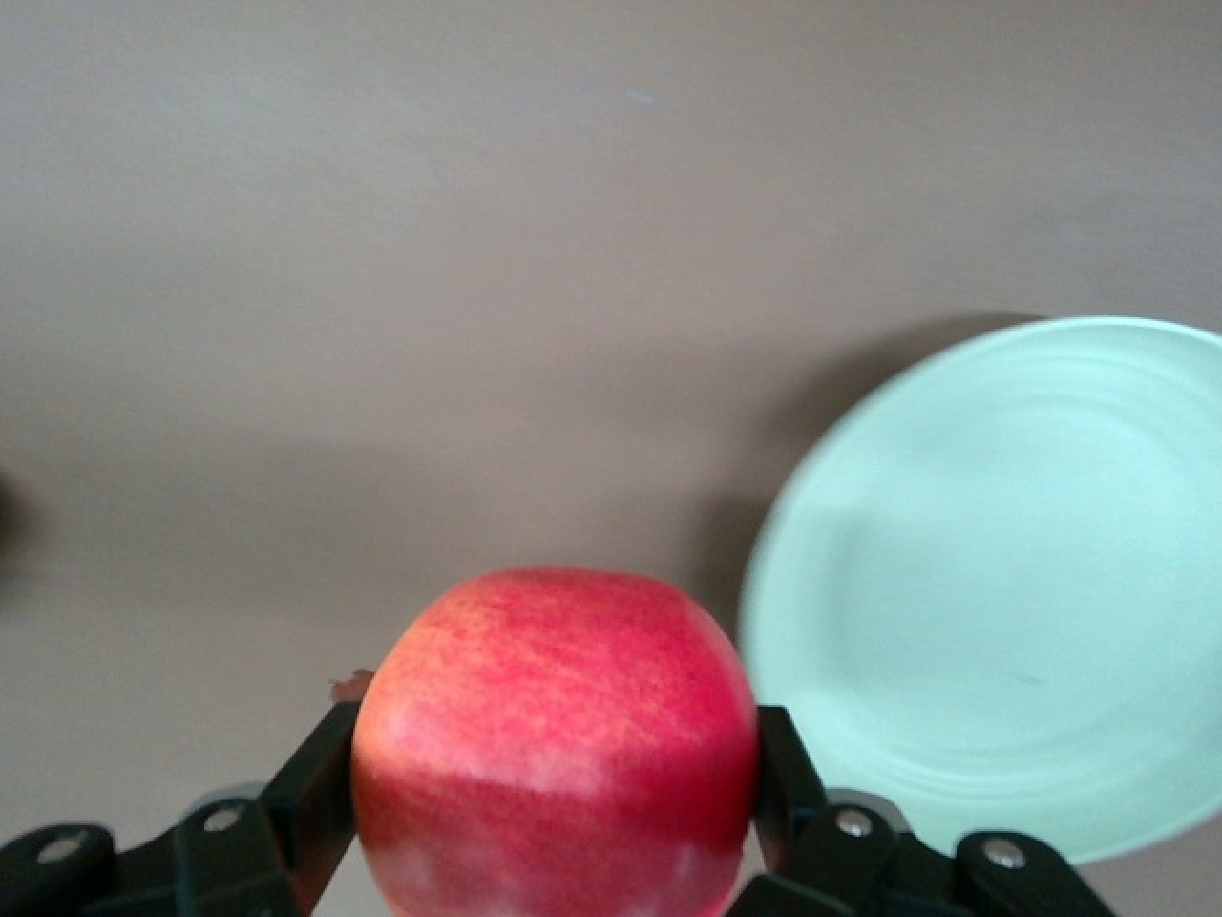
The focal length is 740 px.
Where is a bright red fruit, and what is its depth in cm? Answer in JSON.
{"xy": [558, 746], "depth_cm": 11.5}
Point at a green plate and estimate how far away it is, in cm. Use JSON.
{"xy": [982, 597], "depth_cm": 29.3}
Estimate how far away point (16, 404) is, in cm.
28.8
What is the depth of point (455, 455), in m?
0.29
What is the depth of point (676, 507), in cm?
29.3
